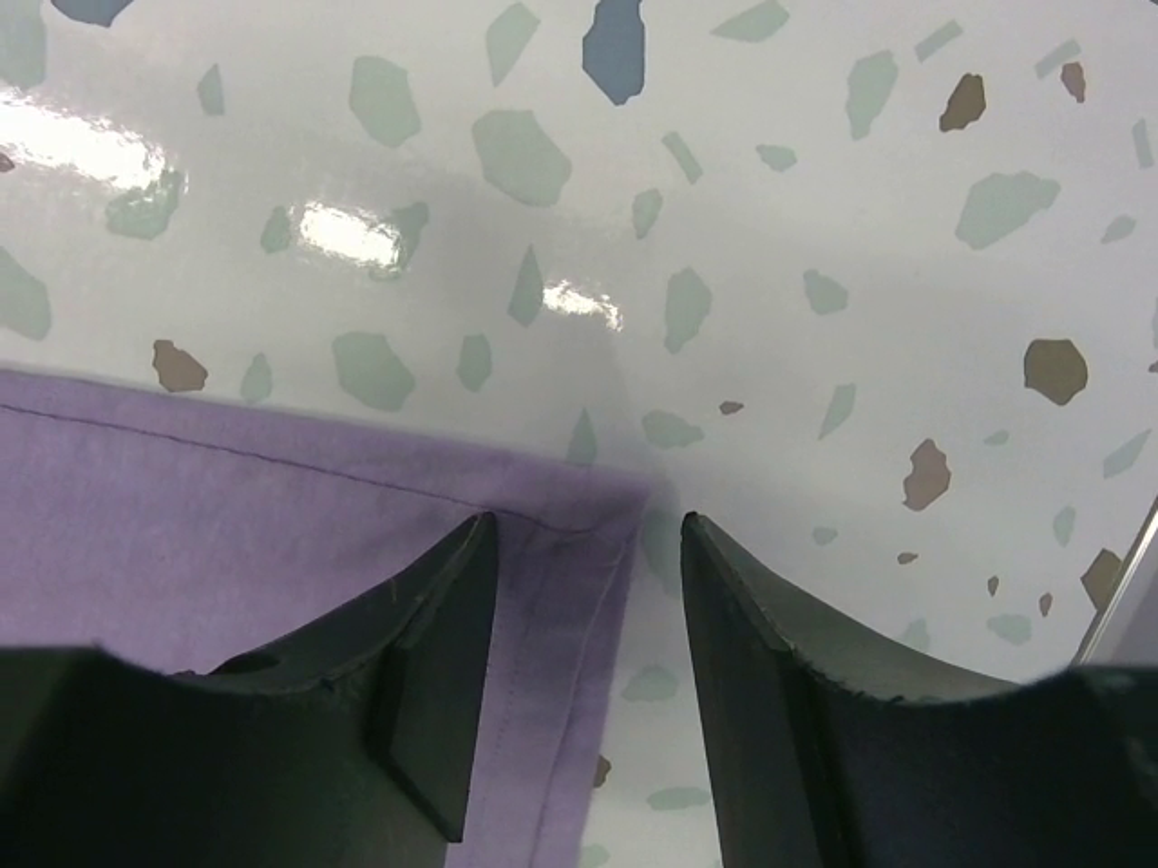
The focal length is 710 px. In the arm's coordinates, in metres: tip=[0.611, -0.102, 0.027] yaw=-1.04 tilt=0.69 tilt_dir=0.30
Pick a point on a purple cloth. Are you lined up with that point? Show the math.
Purple cloth: pixel (178, 532)
Where the gripper would land if it went straight down: (580, 520)
Offset right in the image: about -0.082 m
Offset up in the image: about 0.002 m
Image right, in the arm's axes = (cos(yaw), sin(yaw)) = (cos(-1.04), sin(-1.04)) = (0.506, -0.862)
Image up, in the arm's axes = (-sin(yaw), cos(yaw)) = (0.862, 0.506)
Move = offset right * image right + offset up * image up = -0.082 * (0.506, -0.862) + 0.002 * (0.862, 0.506) = (-0.040, 0.072) m
Goal = tip + move = (0.611, -0.102) + (-0.040, 0.072) = (0.571, -0.030) m
Distance to move = sqrt((-0.040)^2 + 0.072^2) = 0.082 m
Lined up (within 0.02 m)? 0.082 >= 0.02, so no
